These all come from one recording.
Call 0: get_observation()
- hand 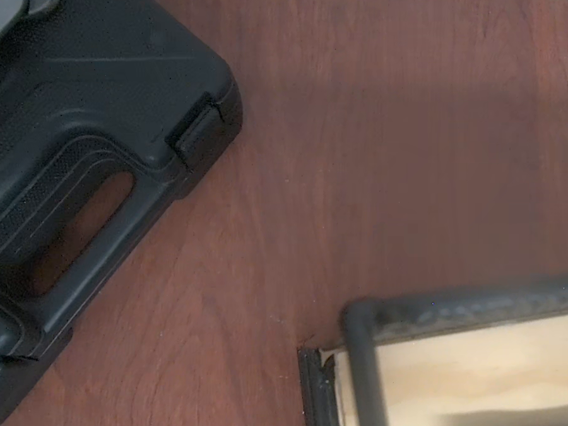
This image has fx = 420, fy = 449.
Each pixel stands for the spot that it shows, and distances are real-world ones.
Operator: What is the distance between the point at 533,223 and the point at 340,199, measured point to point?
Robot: 16.0cm
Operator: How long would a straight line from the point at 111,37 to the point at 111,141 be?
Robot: 5.1cm
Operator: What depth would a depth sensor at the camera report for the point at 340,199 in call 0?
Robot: 31.7cm
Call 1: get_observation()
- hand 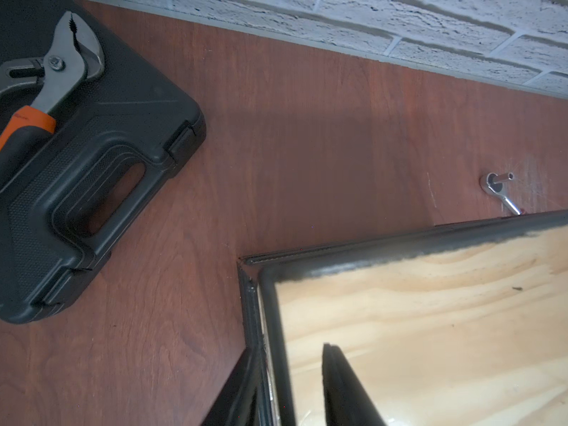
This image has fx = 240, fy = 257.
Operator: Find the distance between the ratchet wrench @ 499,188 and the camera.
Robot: 39.4cm
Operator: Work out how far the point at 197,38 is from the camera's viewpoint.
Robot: 32.2cm
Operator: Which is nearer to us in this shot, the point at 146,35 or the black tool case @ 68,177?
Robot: the black tool case @ 68,177
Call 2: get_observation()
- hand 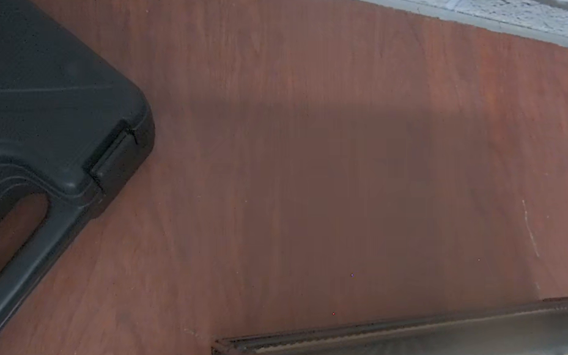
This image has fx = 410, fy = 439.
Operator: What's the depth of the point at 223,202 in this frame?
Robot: 31.4cm
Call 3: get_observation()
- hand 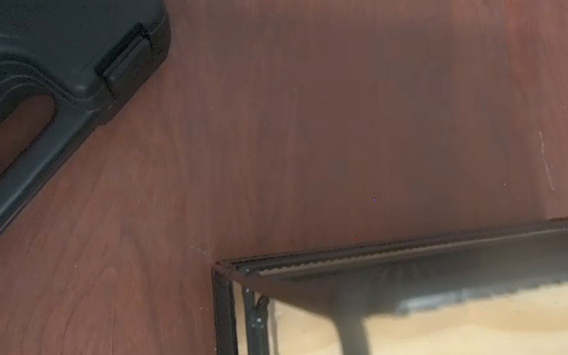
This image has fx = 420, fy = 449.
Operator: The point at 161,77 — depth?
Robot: 30.6cm
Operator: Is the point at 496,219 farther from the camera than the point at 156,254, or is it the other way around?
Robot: the point at 496,219
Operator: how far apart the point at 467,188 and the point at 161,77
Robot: 25.6cm
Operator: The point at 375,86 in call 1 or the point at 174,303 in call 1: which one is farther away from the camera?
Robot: the point at 375,86 in call 1
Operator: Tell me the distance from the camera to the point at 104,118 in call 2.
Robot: 24.3cm
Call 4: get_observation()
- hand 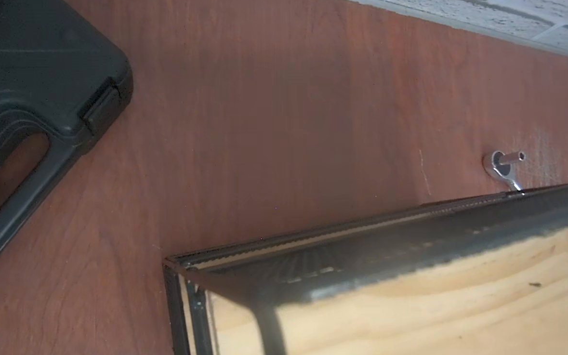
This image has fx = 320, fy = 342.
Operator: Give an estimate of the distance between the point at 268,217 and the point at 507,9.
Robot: 43.2cm
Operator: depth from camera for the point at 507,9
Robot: 48.0cm
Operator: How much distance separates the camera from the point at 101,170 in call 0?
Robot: 28.8cm
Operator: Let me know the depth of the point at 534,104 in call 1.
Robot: 44.2cm
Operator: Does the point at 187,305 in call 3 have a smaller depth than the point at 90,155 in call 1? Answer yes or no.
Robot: no
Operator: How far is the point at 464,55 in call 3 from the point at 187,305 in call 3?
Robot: 30.3cm
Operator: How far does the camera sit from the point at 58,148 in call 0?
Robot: 25.6cm
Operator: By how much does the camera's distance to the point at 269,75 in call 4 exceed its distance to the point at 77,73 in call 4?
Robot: 14.3cm
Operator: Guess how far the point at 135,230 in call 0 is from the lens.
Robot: 27.2cm
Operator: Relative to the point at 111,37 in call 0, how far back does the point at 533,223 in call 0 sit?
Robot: 4.7cm
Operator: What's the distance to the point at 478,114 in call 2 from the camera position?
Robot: 39.9cm
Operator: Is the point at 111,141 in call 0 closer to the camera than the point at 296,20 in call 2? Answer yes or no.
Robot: yes
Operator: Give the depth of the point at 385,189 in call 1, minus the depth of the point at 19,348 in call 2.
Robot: 9.6cm
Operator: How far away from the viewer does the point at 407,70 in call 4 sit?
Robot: 43.4cm
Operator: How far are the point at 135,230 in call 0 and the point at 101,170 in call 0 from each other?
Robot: 4.0cm
